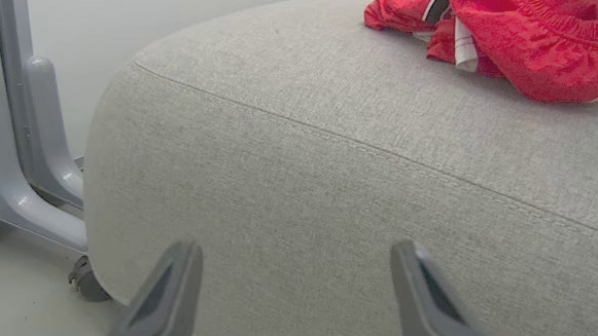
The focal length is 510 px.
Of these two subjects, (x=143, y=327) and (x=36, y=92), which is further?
(x=36, y=92)

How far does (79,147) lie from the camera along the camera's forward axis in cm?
75.2

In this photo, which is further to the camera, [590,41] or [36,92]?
[36,92]

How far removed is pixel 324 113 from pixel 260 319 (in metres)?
0.17

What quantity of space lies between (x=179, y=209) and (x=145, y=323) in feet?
1.01

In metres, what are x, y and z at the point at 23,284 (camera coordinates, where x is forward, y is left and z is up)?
(0.628, 0.349, -0.147)

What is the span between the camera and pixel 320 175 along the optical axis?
32.5 centimetres

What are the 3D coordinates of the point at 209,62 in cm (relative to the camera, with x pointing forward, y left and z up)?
(39.4, 6.7, 8.0)

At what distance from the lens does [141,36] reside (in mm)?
799

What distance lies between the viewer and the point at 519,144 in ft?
1.02

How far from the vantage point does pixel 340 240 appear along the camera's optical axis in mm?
322

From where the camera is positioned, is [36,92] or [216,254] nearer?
[216,254]

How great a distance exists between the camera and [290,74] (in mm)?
372

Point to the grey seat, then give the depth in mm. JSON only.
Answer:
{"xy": [476, 207], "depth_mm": 290}

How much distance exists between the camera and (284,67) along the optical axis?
15.00 inches

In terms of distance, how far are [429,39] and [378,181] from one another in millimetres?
174

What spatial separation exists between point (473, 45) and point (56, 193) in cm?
57.9

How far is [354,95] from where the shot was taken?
0.35 metres
